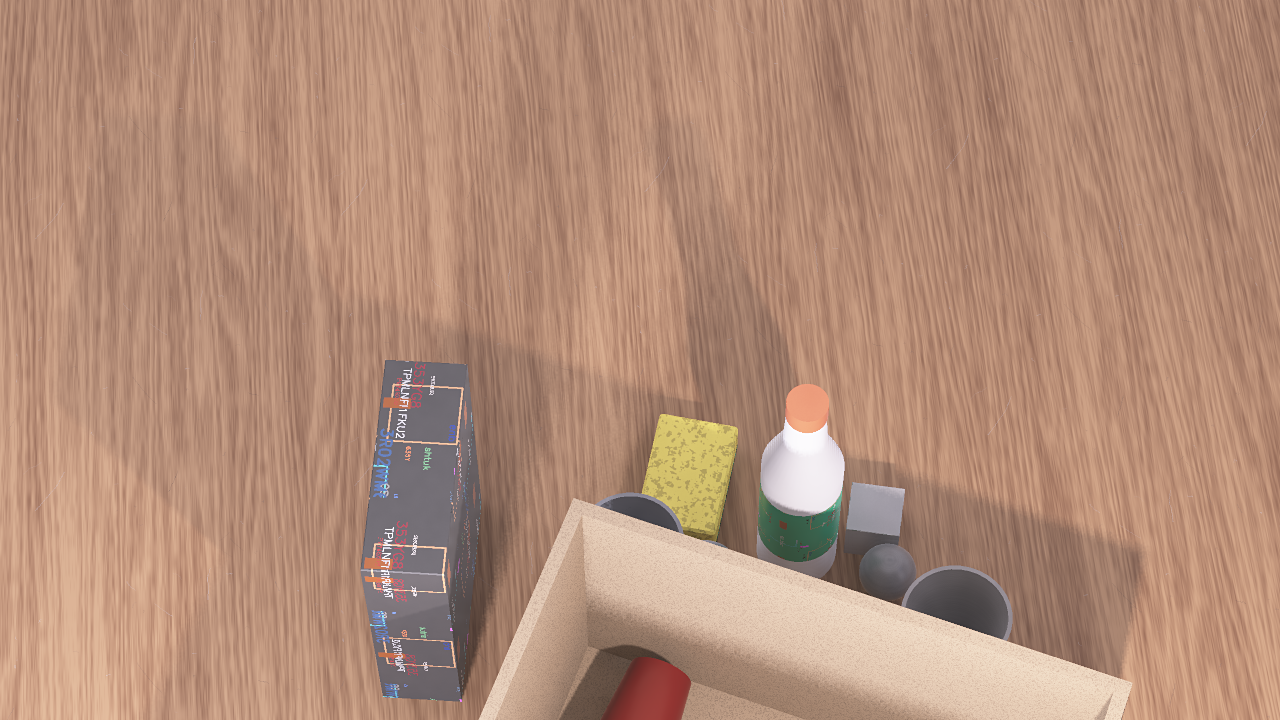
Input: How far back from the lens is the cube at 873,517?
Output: 2.51 m
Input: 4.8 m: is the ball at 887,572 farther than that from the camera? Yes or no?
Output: no
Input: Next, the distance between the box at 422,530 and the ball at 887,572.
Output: 0.38 m
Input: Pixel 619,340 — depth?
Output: 2.63 m
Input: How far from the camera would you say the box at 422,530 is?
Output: 2.31 m
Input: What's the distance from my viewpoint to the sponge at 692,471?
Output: 2.54 m
